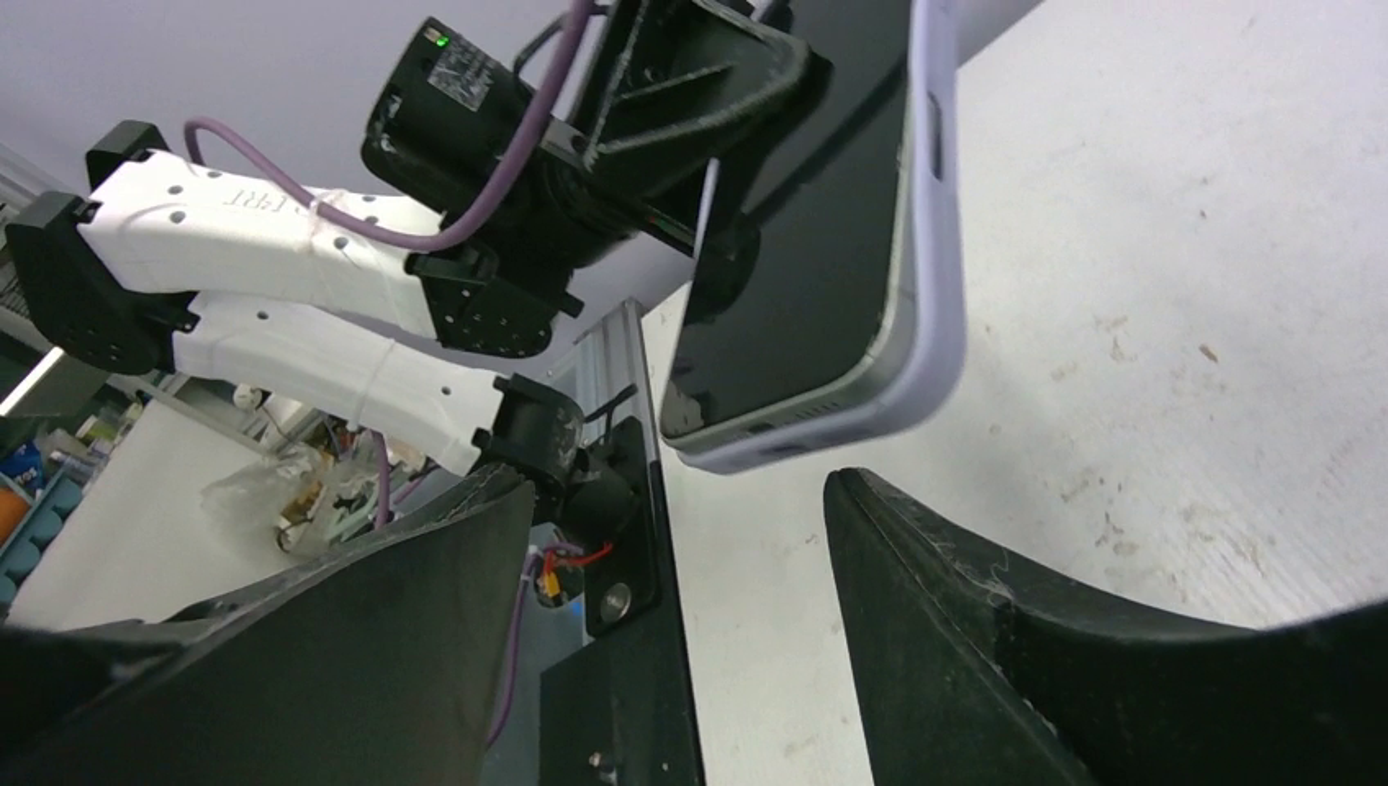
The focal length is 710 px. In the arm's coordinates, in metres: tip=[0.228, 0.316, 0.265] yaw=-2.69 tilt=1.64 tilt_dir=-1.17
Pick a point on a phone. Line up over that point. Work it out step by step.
Phone: at (811, 230)
Where the gripper would land: (1078, 779)
Gap right in the picture ≈ 0.046 m (measured parallel to the ground, though from here the point appears left of the landing spot)
Gap up in the picture ≈ 0.035 m
Picture right, in the arm's axes = (cos(yaw), sin(yaw)) = (cos(-2.69), sin(-2.69)) = (-0.900, -0.436)
Picture up, in the arm's axes = (-sin(yaw), cos(yaw)) = (0.436, -0.900)
Move = gap right * picture right + gap up * picture up = 0.046 * (-0.900, -0.436) + 0.035 * (0.436, -0.900) = (-0.026, -0.052) m
Target = tip + move = (0.228, 0.316) + (-0.026, -0.052) = (0.202, 0.264) m
Distance to move = sqrt((-0.026)^2 + (-0.052)^2) = 0.058 m
Lined up to begin with (within 0.02 m)? 0.058 >= 0.02, so no
